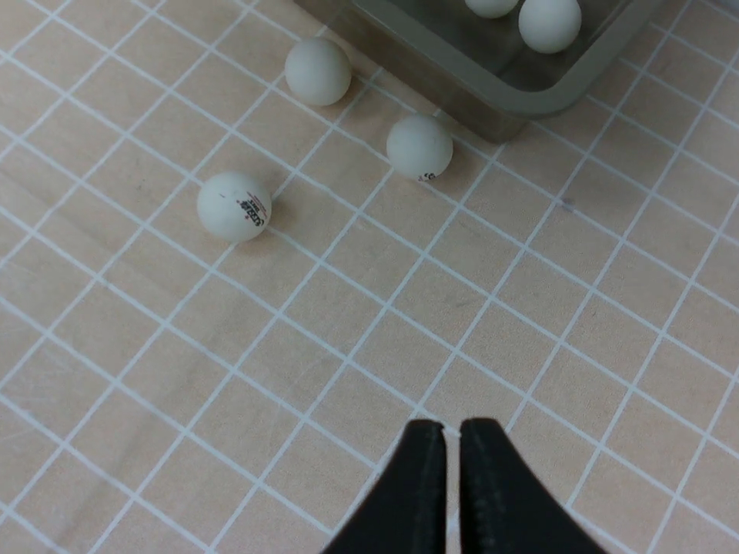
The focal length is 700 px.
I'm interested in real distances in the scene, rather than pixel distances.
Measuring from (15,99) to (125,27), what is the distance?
81 millimetres

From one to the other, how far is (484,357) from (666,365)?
0.107 meters

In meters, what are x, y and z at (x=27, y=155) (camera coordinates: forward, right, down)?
(0.436, -0.201, -0.072)

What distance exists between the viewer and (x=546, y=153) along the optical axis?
44.2 cm

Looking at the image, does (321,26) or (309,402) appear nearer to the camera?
(309,402)

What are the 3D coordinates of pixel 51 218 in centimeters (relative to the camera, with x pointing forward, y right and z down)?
(42.3, -18.2, -3.4)

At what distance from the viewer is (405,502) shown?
0.087 m

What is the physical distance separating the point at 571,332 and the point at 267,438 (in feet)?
0.597

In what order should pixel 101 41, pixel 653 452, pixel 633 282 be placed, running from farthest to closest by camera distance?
pixel 101 41 → pixel 633 282 → pixel 653 452

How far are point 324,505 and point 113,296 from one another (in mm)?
166

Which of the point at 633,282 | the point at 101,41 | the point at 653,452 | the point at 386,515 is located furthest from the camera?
the point at 101,41

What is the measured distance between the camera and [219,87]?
0.455m

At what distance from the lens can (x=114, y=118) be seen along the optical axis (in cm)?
44.6

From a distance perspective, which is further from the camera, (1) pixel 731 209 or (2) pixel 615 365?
(1) pixel 731 209

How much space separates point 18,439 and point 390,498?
13.71 inches

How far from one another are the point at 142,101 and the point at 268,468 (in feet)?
0.788

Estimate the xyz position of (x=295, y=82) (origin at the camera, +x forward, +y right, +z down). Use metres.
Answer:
(0.428, -0.044, -0.117)

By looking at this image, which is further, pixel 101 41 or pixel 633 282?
pixel 101 41

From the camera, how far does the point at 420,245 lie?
1.374 ft

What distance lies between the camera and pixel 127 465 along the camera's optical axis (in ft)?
1.228

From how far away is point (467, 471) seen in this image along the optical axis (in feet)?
0.310

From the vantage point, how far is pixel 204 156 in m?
0.438

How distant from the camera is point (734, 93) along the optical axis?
460 millimetres
